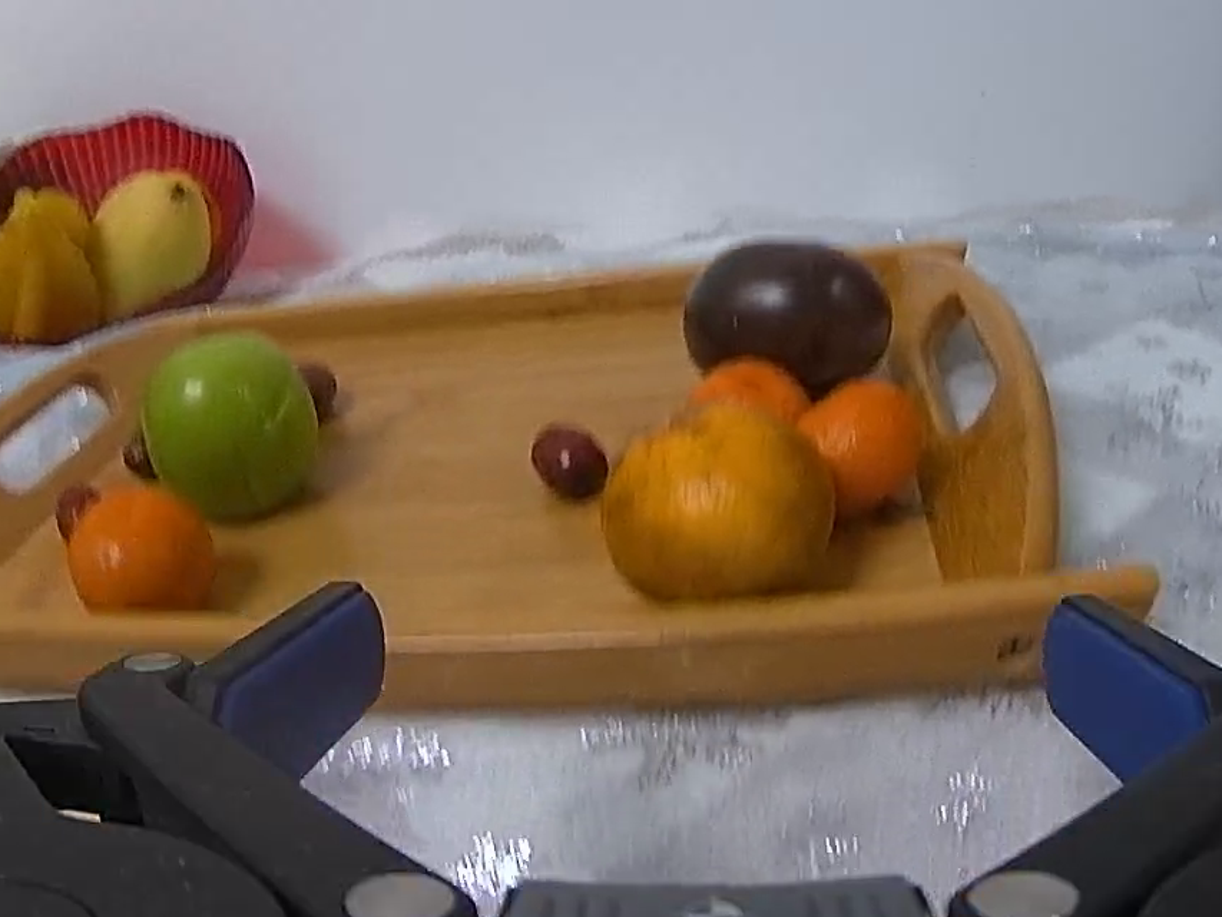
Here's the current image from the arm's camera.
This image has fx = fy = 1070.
The dark fruit at (797, 307) — real length, in mm? Roughly is fine. Spell it out.
sixty-four millimetres
The dark fruit at (797, 307) width, in mm? Roughly is fine. Spell it out.
thirty-nine millimetres
Find the distance between the green fruit at (231, 410) and the camera. Give it in mm. Roughly is fine. Spell it out.
two hundred ninety-eight millimetres
Say how far the tray at (502, 572) is from the dark fruit at (797, 307). Give it in mm. Roughly is fine. Spell it out.
one hundred fifteen millimetres
